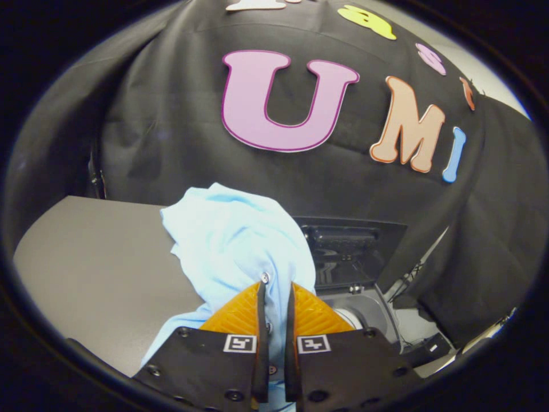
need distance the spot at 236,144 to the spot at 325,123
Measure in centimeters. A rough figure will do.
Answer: 22
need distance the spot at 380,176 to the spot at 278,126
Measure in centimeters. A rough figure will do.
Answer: 34
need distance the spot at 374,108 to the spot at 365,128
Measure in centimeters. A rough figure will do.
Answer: 7
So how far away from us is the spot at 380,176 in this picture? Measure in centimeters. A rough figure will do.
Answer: 49
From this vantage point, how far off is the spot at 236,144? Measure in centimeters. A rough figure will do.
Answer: 42
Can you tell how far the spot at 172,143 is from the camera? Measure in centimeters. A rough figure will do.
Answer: 40
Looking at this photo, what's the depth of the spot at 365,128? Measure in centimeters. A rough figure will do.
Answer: 41
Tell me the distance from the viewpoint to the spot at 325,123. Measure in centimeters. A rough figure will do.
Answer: 40
